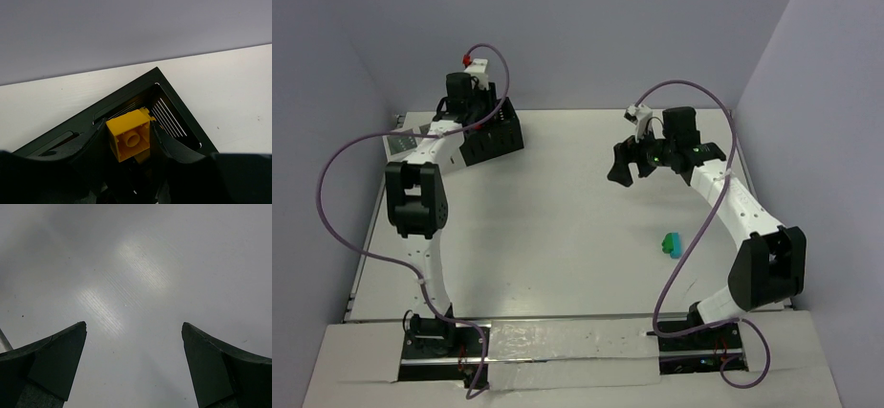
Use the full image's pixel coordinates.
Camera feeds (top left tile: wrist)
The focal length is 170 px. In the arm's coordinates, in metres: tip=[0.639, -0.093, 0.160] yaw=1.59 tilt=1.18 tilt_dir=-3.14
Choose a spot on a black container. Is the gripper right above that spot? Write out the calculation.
Black container: pixel (119, 95)
Where the gripper would land: (128, 122)
Offset right in the picture ≈ -0.010 m
Offset up in the picture ≈ 0.028 m
Picture right, in the arm's axes = (cos(yaw), sin(yaw)) = (cos(1.59), sin(1.59)) = (-0.019, 1.000)
Picture up, in the arm's axes = (-sin(yaw), cos(yaw)) = (-1.000, -0.019)
Move = offset right × picture right + offset up × picture up = -0.010 × (-0.019, 1.000) + 0.028 × (-1.000, -0.019) = (-0.028, -0.011) m
Goal = tip + move = (0.639, -0.093) + (-0.028, -0.011) = (0.611, -0.104) m
Length of the move = √((-0.028)² + (-0.011)²) = 0.030 m
Lined up (within 0.02 m)? 0.030 ≥ 0.02, so no
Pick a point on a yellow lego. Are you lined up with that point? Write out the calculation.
Yellow lego: pixel (127, 139)
Where the gripper would land: (128, 122)
Offset right in the picture ≈ 0.000 m
Offset up in the picture ≈ -0.015 m
Picture right, in the arm's axes = (cos(yaw), sin(yaw)) = (cos(1.59), sin(1.59)) = (-0.019, 1.000)
Picture up, in the arm's axes = (-sin(yaw), cos(yaw)) = (-1.000, -0.019)
Move = offset right × picture right + offset up × picture up = 0.000 × (-0.019, 1.000) + (-0.015) × (-1.000, -0.019) = (0.015, 0.000) m
Goal = tip + move = (0.639, -0.093) + (0.015, 0.000) = (0.654, -0.093) m
Length of the move = √(0.015² + 0.000²) = 0.015 m
Lined up (within 0.02 m)? 0.015 < 0.02, so yes
